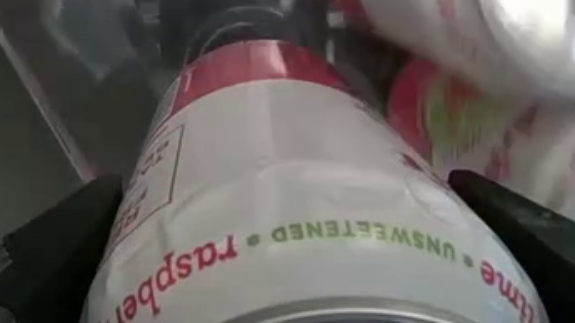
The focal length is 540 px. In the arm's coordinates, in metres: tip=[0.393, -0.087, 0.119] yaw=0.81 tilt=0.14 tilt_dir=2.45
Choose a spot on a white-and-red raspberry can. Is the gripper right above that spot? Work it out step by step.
White-and-red raspberry can: at (317, 257)
Going straight down, the gripper lands at: (275, 200)
Error right in the picture ≈ 0.000 m
Error up in the picture ≈ 0.013 m (measured in the arm's xy plane; from this camera angle, the point appears below the landing spot)
Picture right, in the arm's axes = (cos(yaw), sin(yaw)) = (cos(0.81), sin(0.81)) = (0.689, 0.724)
Picture up, in the arm's axes = (-sin(yaw), cos(yaw)) = (-0.724, 0.689)
Move = error right * picture right + error up * picture up = 0.000 * (0.689, 0.724) + 0.013 * (-0.724, 0.689) = (-0.009, 0.009) m
New position = tip + move = (0.393, -0.087) + (-0.009, 0.009) = (0.384, -0.078) m
Distance to move = sqrt((-0.009)^2 + 0.009^2) = 0.013 m
Lined up (within 0.02 m)? 0.013 < 0.02, so yes
